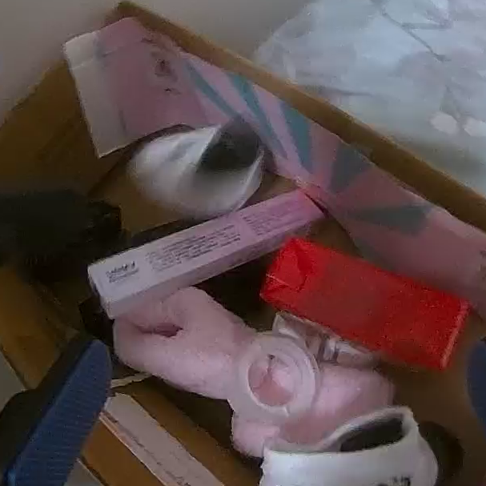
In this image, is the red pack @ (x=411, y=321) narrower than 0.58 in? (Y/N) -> N
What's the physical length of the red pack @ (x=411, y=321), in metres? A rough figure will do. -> 0.08 m
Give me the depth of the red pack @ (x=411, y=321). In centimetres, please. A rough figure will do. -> 19 cm
